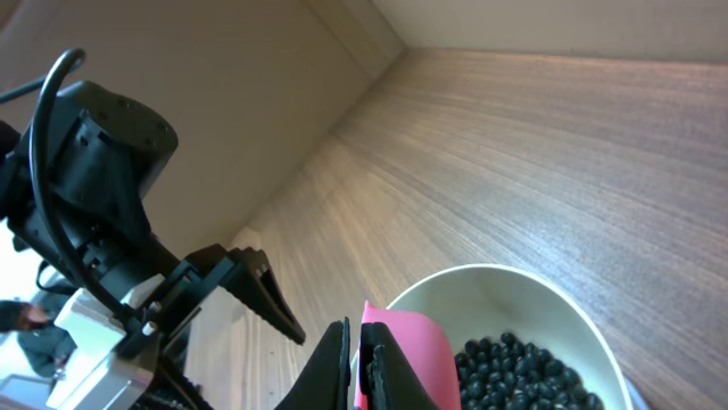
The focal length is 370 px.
For the bowl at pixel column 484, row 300, what's the left/right correction for the gripper?
=> 0.083 m to the right.
gripper pushed 0.29 m where it points... still short of the bowl? (yes/no)
=> No.
